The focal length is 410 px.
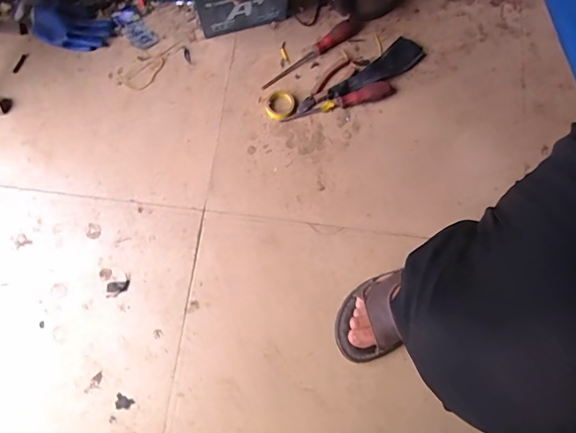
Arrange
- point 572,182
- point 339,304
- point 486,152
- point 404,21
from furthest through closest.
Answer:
point 404,21 → point 486,152 → point 339,304 → point 572,182

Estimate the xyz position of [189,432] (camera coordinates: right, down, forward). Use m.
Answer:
(-0.160, 0.351, 0.675)

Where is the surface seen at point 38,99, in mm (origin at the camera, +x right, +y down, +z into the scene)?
(-504, -236, 839)

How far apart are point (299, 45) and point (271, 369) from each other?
64.9cm

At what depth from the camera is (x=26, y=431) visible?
26.47 inches

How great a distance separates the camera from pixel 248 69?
86.6 centimetres

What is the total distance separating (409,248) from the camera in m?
0.741

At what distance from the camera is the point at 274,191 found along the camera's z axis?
2.580ft

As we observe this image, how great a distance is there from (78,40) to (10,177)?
1.029ft

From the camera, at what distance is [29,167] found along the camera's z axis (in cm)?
79.7

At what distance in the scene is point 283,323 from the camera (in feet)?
2.386

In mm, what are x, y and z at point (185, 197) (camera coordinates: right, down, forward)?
(-194, -36, 783)

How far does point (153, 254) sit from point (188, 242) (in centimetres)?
6.7

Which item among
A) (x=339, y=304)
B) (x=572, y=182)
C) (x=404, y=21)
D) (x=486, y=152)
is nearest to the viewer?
(x=572, y=182)

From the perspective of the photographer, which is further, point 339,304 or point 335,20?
point 335,20

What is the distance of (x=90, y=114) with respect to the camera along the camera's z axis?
835 mm

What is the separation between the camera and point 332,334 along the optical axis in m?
0.715

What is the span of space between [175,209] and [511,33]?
808 mm

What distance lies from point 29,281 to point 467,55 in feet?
3.200

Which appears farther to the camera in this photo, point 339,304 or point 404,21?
point 404,21

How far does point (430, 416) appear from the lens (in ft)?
2.251

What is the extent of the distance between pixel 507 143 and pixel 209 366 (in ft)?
2.305
